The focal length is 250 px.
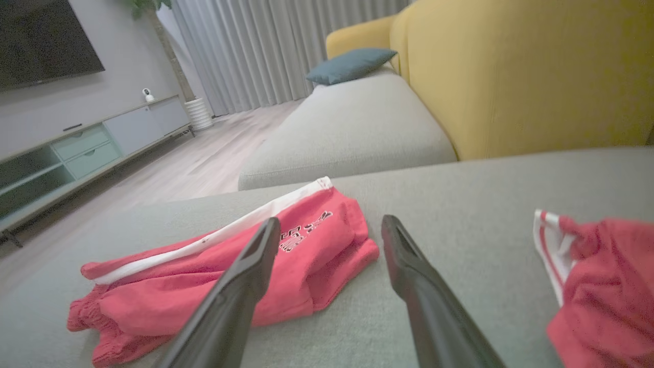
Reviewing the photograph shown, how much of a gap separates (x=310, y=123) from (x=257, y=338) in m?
0.698

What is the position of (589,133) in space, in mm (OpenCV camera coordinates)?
(461, -125, 421)

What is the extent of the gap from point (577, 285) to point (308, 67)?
384.7 cm

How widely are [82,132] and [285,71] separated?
8.164ft

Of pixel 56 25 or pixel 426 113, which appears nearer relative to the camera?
pixel 426 113

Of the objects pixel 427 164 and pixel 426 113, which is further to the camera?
pixel 426 113

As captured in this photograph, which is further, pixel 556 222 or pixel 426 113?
pixel 426 113

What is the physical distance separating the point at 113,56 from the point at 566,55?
3.509 metres

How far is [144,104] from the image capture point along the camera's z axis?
2.393 m

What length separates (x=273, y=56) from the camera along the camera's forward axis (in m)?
3.423

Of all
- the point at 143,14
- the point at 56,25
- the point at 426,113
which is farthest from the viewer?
the point at 143,14

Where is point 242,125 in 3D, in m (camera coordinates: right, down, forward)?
(-0.990, -0.916, 2.928)

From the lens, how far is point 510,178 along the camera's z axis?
313 millimetres

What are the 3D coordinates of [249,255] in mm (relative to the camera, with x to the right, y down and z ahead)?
(-27, 18, 89)

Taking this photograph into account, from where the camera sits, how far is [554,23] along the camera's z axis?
1.148ft

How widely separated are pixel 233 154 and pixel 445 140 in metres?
1.805

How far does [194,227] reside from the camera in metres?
0.382

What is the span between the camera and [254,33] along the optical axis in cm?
329.7

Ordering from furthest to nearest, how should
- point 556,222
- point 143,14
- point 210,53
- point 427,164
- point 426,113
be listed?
1. point 210,53
2. point 143,14
3. point 426,113
4. point 427,164
5. point 556,222

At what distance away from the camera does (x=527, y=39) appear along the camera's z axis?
0.369 metres

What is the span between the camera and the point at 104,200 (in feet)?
5.910

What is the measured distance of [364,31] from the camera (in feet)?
7.871

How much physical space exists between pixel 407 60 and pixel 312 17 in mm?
2424
